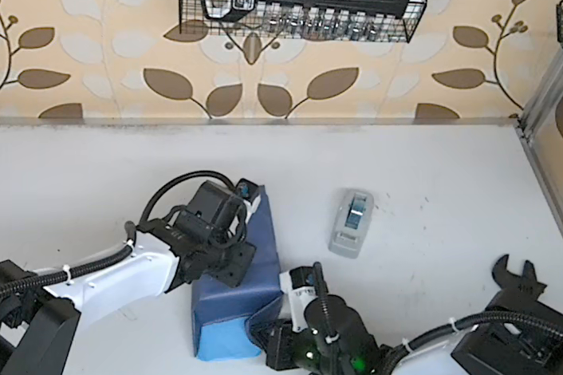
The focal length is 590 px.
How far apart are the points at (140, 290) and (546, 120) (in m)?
1.003
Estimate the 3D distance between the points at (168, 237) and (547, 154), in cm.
93.3
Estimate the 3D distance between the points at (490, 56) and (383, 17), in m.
0.391
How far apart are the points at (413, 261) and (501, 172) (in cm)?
30.8
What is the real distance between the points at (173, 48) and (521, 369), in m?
0.823
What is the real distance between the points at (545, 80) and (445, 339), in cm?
80.5
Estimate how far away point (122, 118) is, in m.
1.260
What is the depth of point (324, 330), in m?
0.728
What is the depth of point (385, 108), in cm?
123.8
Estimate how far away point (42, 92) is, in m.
1.208
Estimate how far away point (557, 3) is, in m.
0.864
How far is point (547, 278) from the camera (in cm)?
98.5
